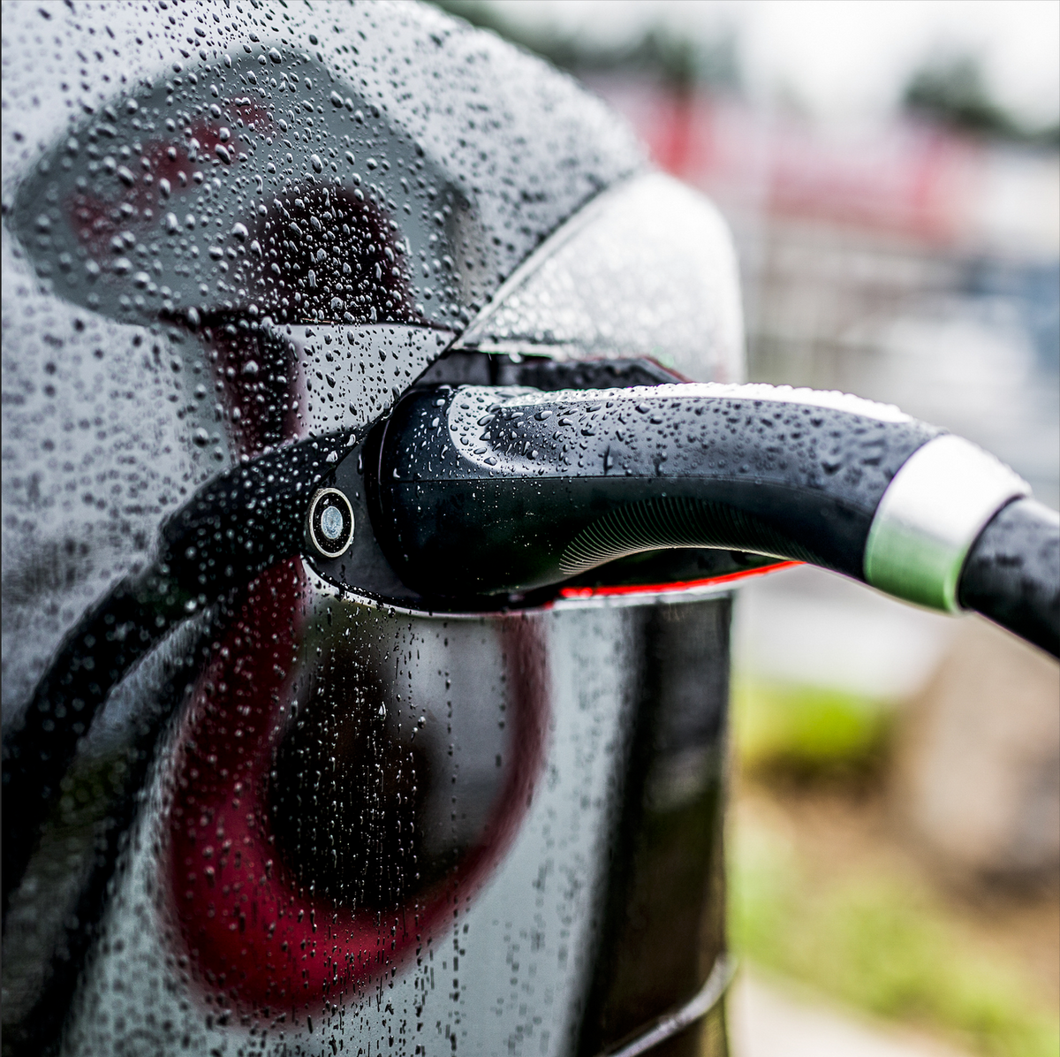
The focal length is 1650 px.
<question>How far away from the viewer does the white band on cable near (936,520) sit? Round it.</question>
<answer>0.43 m or so.</answer>
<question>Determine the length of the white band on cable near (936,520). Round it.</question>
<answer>Somewhere around 0.04 m.</answer>
